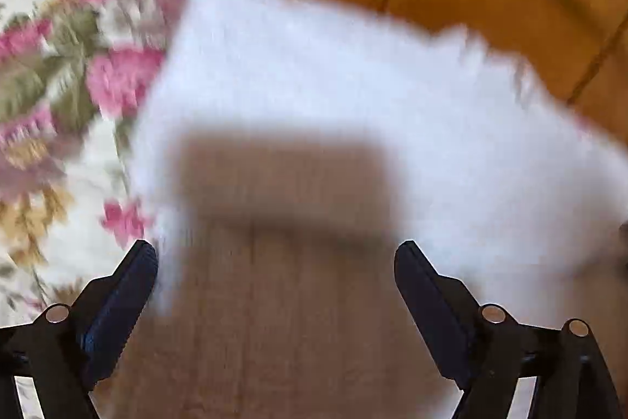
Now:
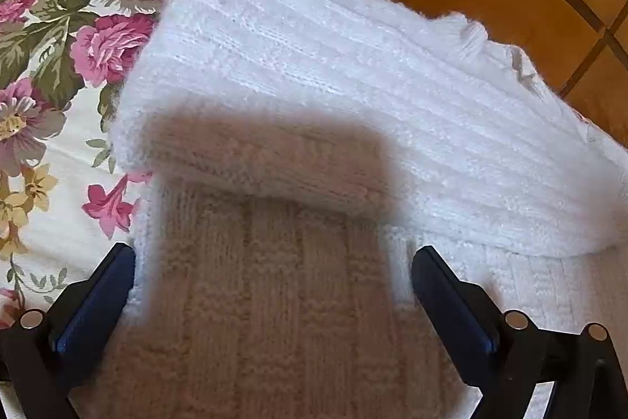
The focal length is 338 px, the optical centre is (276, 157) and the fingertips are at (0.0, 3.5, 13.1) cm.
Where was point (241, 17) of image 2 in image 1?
[245, 51]
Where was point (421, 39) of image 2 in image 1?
[418, 61]
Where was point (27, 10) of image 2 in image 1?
[44, 40]
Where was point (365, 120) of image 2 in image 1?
[359, 146]
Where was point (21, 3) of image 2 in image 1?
[37, 32]
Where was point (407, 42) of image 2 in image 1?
[403, 68]
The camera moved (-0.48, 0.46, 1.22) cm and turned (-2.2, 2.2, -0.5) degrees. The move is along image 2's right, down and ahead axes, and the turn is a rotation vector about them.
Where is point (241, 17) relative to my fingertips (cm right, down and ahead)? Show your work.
In image 1: (245, 51)
Lens distortion: too large to triangulate
Depth by eye ≈ 14.1 cm
Right of the camera ≈ -1.6 cm
Down from the camera ≈ -6.2 cm
From the fingertips = (right, down, depth) - fingertips = (-1.6, -6.2, 14.1) - (0.0, 3.5, 13.1) = (-1.6, -9.7, 1.0) cm
Would the fingertips close on that exact spot? no
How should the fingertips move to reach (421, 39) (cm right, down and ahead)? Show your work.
In image 1: (418, 61)
Lens distortion: large, but it has little effect on this depth
Without the rotation = (418, 61) rotated by (2.2, -2.2, 0.5) degrees = (405, 50)
Shift in x = 405 - 421 = -16 px
Pixels from centre = 405 - 276 = 129 px
Depth = (focal length · move right - pixels from centre · move ahead) / shift = (338 · (-0.48) - 129 · 1.22) / (-16) = (-162.24 - 157.38) / (-16) = -319.62 / (-16) = 20.0 cm
Right of the camera ≈ 9.6 cm
Down from the camera ≈ -7.8 cm
From the fingertips = (right, down, depth) - fingertips = (9.6, -7.8, 20.0) - (0.0, 3.5, 13.1) = (9.6, -11.3, 6.9) cm
Would the fingertips close on that exact spot? no
